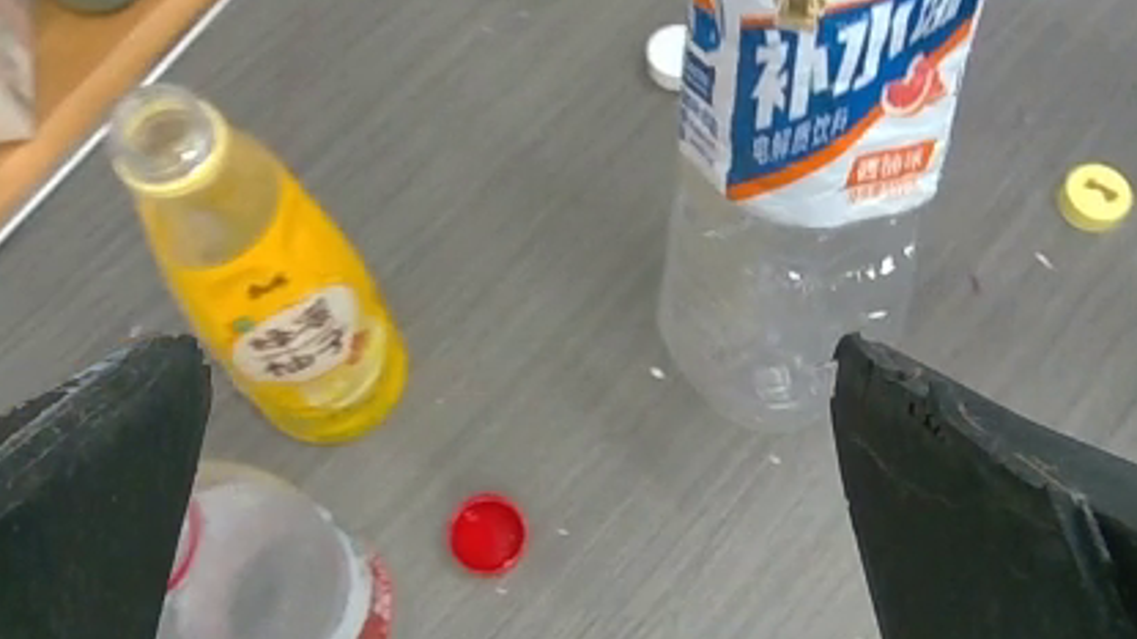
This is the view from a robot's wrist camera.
relative to the juice bottle, is the red cap seen at (489, 533) left or right in the picture?
A. left
B. right
Answer: B.
in the image, relative to the juice bottle, is the yellow cap seen at (1094, 196) left or right?
A. right
B. left
Answer: A.
Is a finger opening of 50 mm wide enough for the red cap seen at (489, 533)?
A. No
B. Yes
Answer: B.
The direction from the red cap seen at (489, 533) to the juice bottle in the image: down or up?
A. down
B. up
Answer: B.
Assess: is the yellow cap seen at (1094, 196) too wide for a finger spread of 74 mm?
A. Yes
B. No
Answer: B.
Ignoring left and right, is the red cap seen at (489, 533) up or down from the yellow cap seen at (1094, 196) in the picture?
A. down
B. up
Answer: A.
